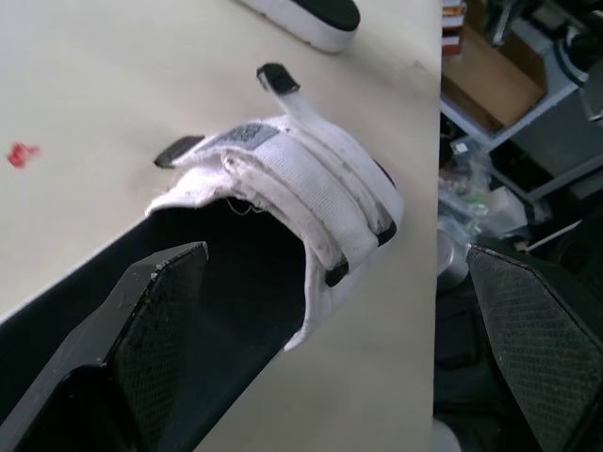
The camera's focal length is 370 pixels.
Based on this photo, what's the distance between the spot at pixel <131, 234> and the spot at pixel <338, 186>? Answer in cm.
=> 8.8 centimetres
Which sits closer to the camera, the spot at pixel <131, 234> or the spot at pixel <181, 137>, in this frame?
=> the spot at pixel <131, 234>
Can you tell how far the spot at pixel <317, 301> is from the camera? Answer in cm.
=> 14.1 centimetres
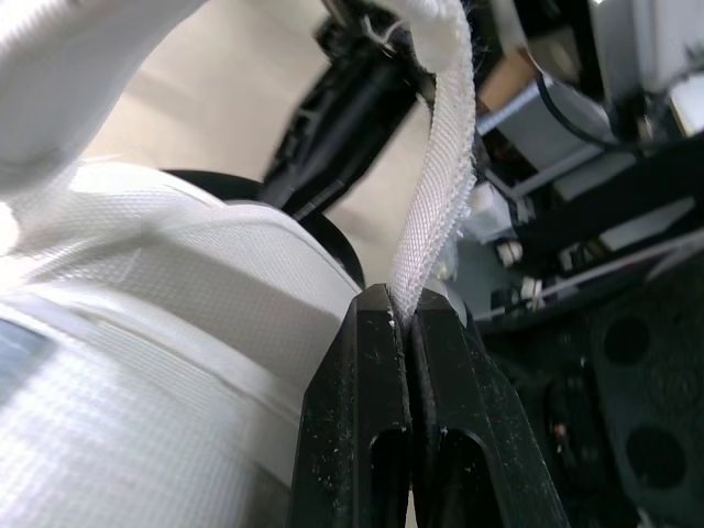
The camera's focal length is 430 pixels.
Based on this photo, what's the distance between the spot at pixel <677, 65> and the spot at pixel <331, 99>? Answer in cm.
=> 9.6 centimetres
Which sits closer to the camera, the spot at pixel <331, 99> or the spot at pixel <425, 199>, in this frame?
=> the spot at pixel <425, 199>
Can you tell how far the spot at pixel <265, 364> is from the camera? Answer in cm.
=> 8.9 centimetres
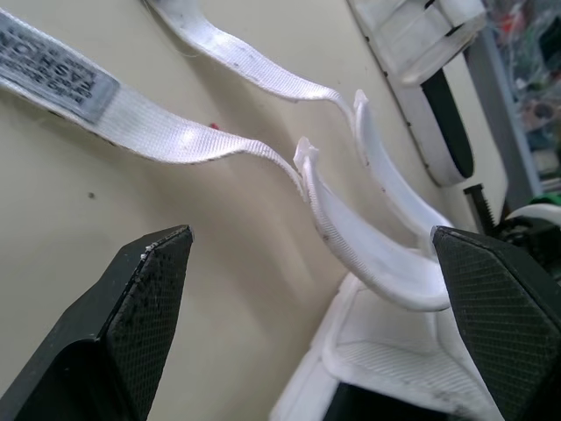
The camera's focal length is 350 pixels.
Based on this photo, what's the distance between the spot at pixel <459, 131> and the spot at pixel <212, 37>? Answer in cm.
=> 29.1 centimetres
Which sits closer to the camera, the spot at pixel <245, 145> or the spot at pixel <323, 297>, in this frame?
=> the spot at pixel <245, 145>
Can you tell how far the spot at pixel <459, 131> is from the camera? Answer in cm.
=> 34.5 centimetres
